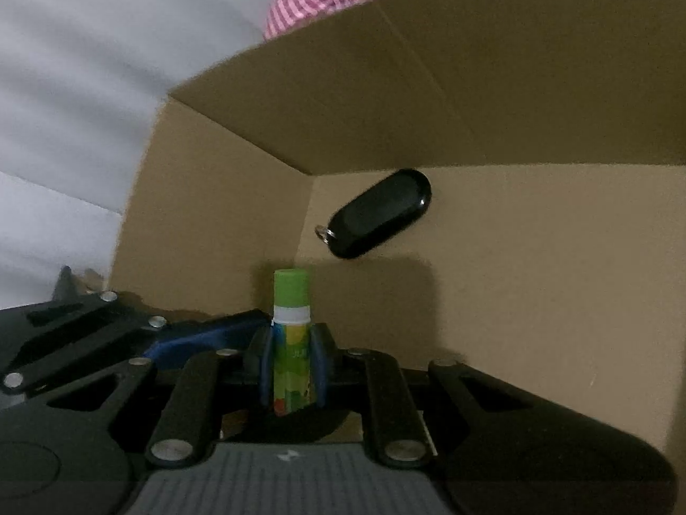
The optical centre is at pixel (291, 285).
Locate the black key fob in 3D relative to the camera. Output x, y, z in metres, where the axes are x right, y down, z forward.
[0.052, -0.023, 0.199]
